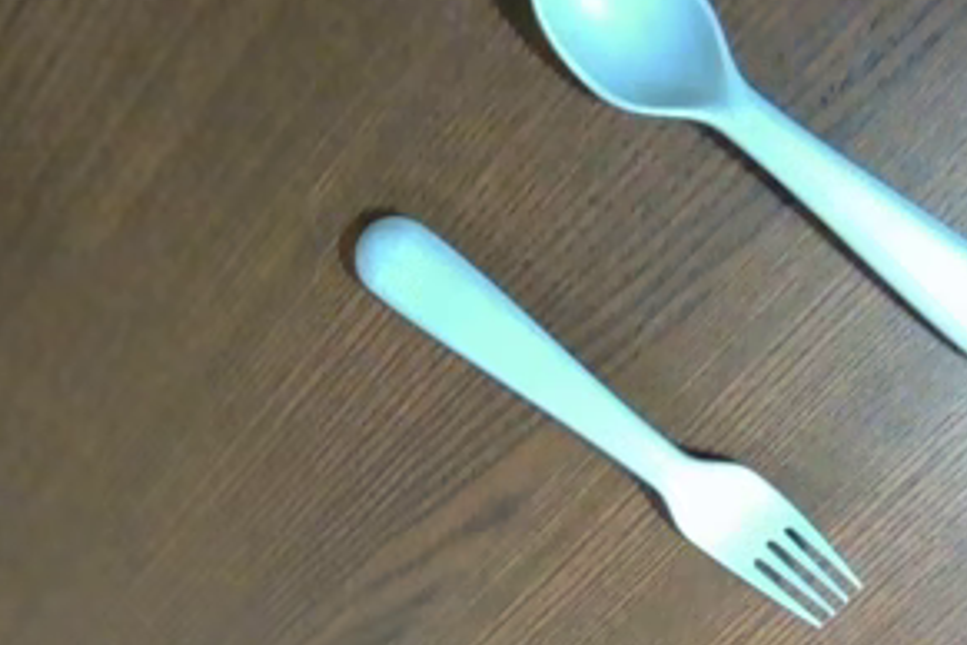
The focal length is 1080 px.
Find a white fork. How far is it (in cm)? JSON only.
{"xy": [729, 507], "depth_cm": 29.2}
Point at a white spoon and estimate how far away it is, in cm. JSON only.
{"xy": [626, 14], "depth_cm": 25.7}
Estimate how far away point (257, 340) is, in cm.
29.7
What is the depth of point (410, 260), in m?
0.28
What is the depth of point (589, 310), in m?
0.29
